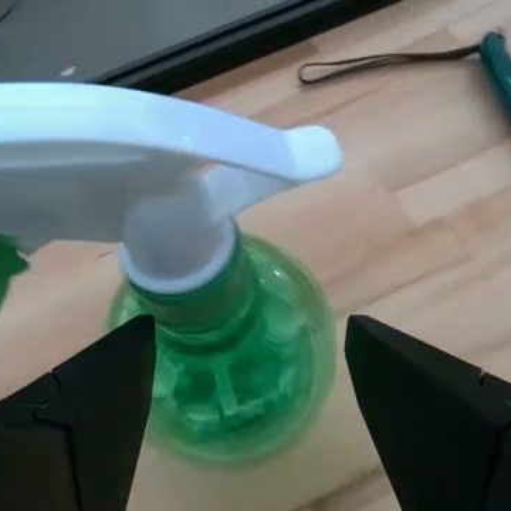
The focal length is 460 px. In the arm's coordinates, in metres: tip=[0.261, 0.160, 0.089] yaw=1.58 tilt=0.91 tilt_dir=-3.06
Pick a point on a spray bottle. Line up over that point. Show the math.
Spray bottle: at (12, 168)
Going straight down, the gripper lands at: (258, 429)
Error right in the picture ≈ -0.038 m
Error up in the picture ≈ 0.010 m
Picture right, in the arm's axes = (cos(yaw), sin(yaw)) = (cos(1.58), sin(1.58)) = (-0.009, 1.000)
Picture up, in the arm's axes = (-sin(yaw), cos(yaw)) = (-1.000, -0.009)
Move = error right * picture right + error up * picture up = -0.038 * (-0.009, 1.000) + 0.010 * (-1.000, -0.009) = (-0.010, -0.038) m
New position = tip + move = (0.261, 0.160) + (-0.010, -0.038) = (0.251, 0.122) m
Distance to move = sqrt((-0.010)^2 + (-0.038)^2) = 0.039 m
Lined up already (within 0.02 m)? 0.039 >= 0.02, so no
